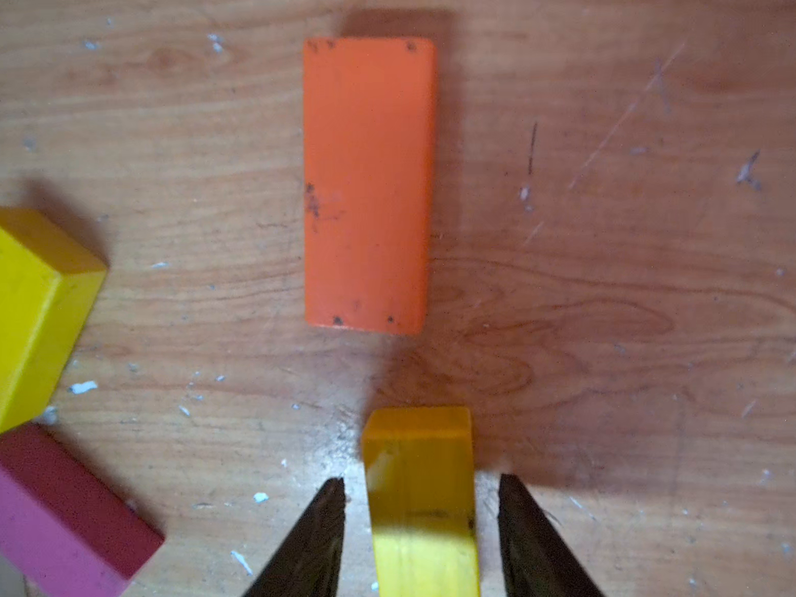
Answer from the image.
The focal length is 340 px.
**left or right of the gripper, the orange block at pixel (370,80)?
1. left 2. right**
1

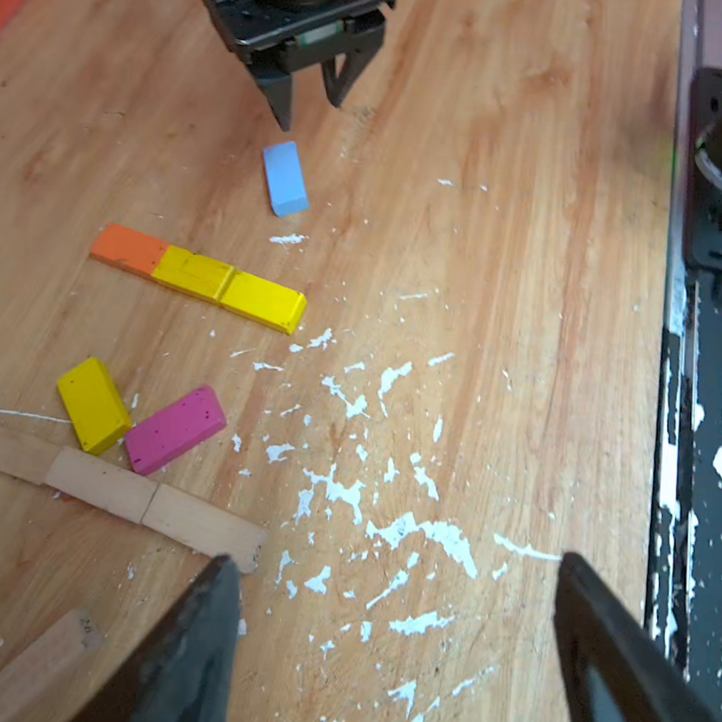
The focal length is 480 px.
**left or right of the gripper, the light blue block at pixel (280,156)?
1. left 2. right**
1

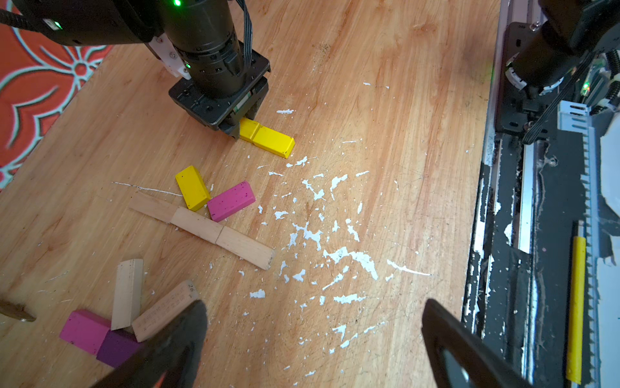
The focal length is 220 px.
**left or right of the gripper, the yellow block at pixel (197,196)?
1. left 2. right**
1

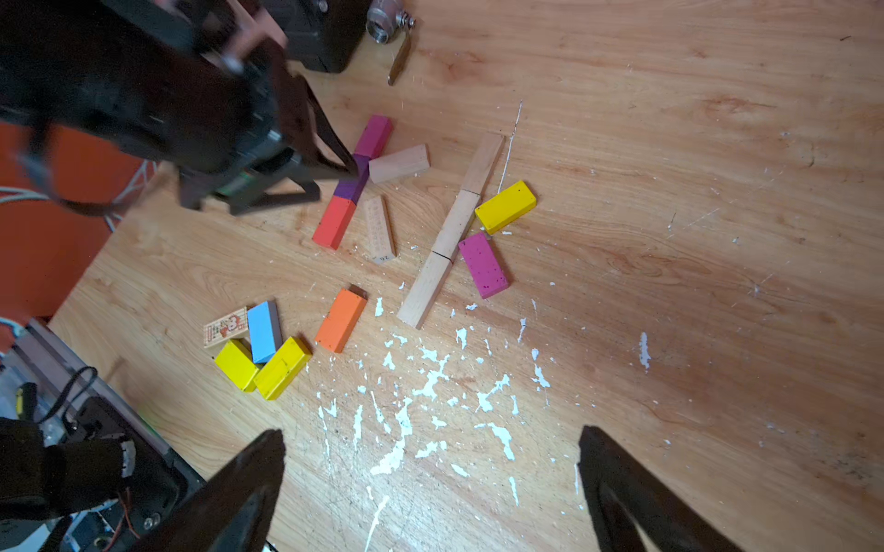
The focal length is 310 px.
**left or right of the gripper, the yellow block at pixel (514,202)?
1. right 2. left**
1

